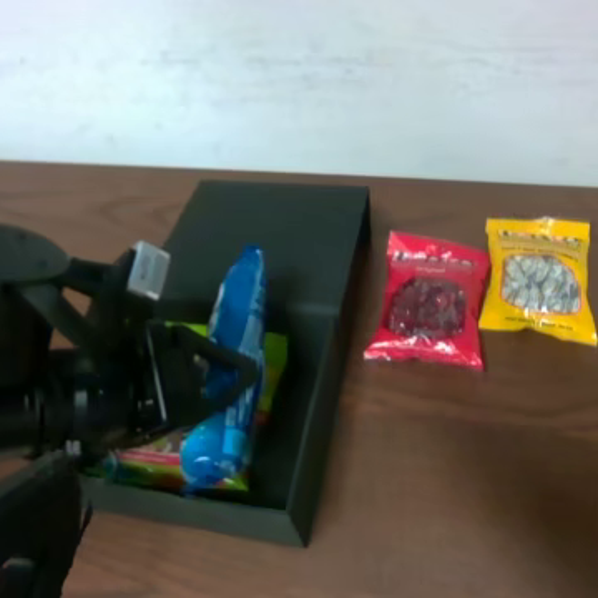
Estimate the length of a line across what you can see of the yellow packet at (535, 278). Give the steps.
Actual size ≈ 9.6 cm
Edge pixels: (490, 275), (586, 282)
Apparent size = √((586 - 490)² + (282 - 275)²) = 96 px
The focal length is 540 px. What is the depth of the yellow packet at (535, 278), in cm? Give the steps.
Depth = focal length × actual size / apparent size = 540 × 9.6 / 96 = 54.0 cm
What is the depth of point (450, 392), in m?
0.510
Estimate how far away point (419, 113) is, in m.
0.687
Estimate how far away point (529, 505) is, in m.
0.436
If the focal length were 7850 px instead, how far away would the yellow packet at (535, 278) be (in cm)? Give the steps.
Depth = focal length × actual size / apparent size = 7850 × 9.6 / 96 = 785.0 cm
